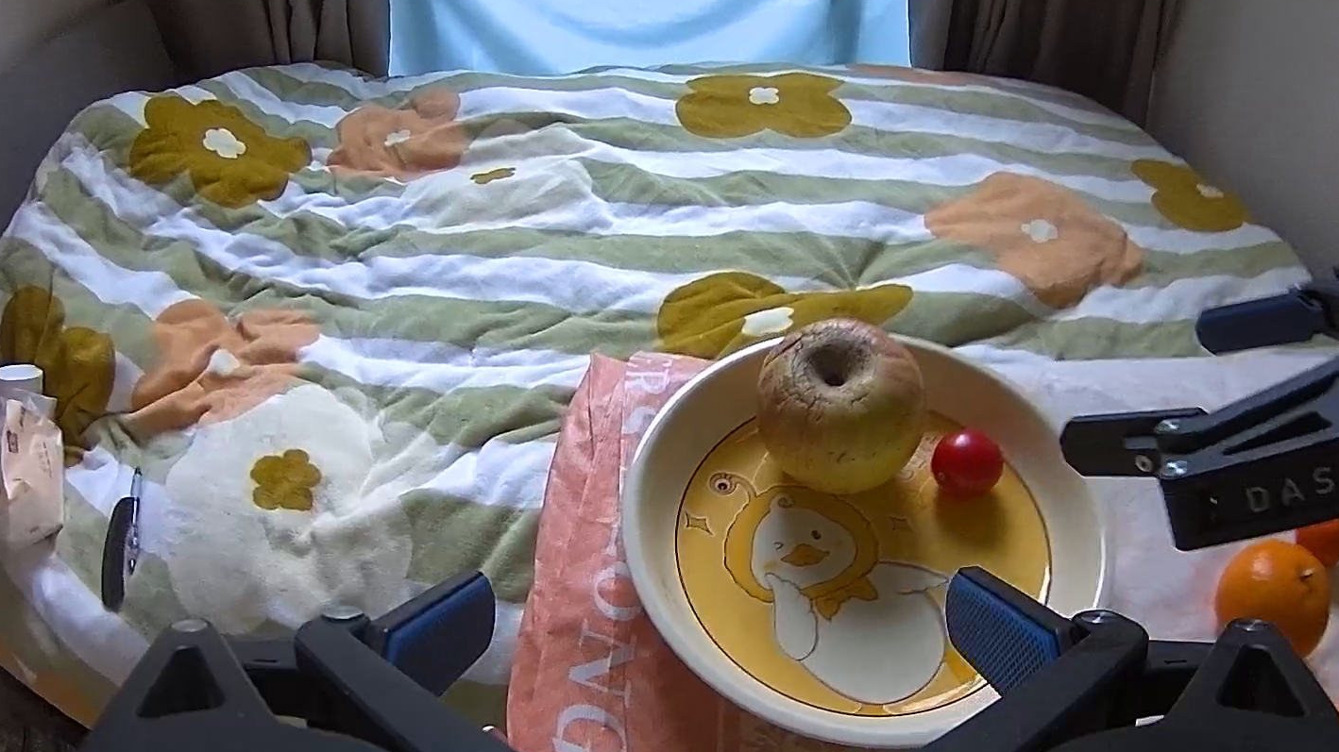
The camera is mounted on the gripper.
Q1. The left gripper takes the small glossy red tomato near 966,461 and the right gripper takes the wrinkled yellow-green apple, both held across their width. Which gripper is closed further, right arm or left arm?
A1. left arm

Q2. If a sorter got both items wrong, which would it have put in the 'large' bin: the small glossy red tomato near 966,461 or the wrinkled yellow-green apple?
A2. the small glossy red tomato

